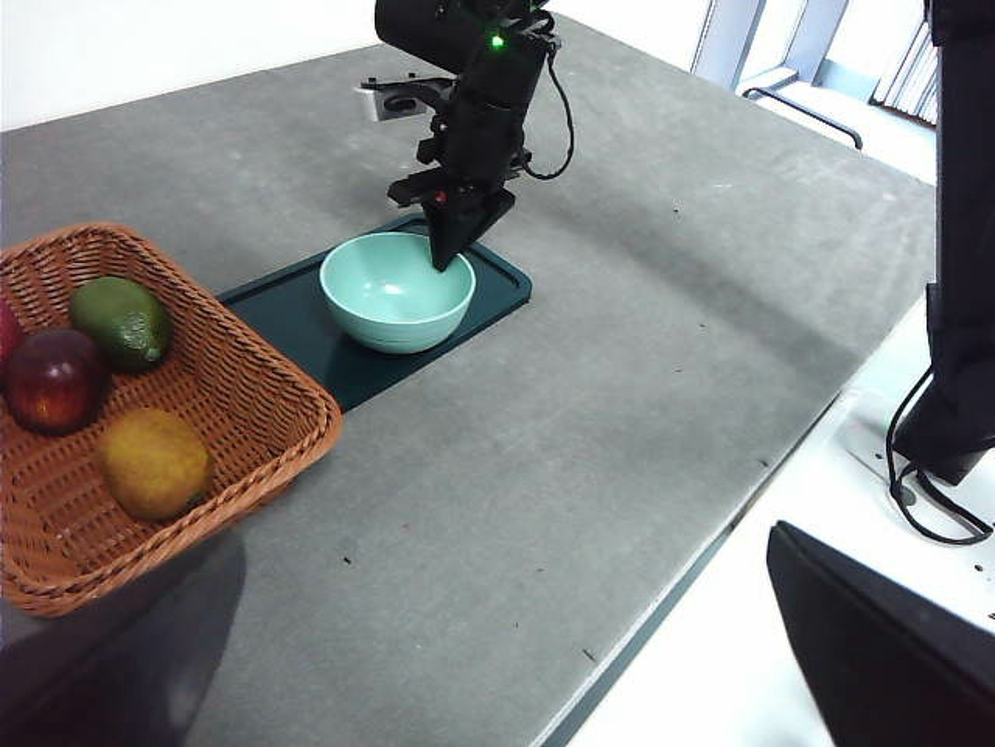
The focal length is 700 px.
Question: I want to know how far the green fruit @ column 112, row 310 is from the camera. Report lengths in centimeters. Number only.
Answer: 48

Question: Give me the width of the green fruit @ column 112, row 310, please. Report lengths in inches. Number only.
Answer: 2

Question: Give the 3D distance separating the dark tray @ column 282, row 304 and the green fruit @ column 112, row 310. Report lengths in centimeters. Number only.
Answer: 14

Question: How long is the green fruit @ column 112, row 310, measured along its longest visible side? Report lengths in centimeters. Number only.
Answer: 7

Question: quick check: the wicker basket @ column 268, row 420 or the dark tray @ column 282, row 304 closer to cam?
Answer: wicker basket

